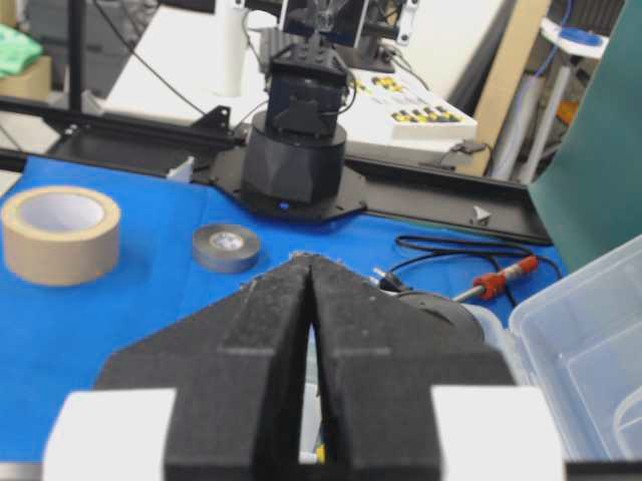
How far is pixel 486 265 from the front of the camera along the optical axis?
0.735 m

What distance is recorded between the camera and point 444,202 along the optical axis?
0.872 meters

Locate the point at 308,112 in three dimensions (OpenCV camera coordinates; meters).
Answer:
(-0.009, -0.150, 0.712)

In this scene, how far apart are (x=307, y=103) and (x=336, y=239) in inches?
6.15

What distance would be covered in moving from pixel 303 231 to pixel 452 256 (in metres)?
0.174

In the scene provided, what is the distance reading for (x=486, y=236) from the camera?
79.8 centimetres

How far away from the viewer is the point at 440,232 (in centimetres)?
78.8

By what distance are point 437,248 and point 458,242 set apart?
0.040 metres

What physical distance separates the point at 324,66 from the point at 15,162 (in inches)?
16.80

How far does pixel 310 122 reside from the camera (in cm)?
72.2

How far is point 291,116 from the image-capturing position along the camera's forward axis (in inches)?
28.21

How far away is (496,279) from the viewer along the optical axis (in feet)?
2.240

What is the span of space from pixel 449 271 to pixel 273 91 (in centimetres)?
27.4

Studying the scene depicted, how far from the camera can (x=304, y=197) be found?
0.769 metres

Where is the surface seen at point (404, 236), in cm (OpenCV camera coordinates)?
(10.2, -1.5, 75.9)

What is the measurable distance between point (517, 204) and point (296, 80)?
14.59 inches

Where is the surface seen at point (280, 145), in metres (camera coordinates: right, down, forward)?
(-0.041, -0.117, 0.735)

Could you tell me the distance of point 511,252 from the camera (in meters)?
0.771

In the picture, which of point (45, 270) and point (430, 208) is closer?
point (45, 270)
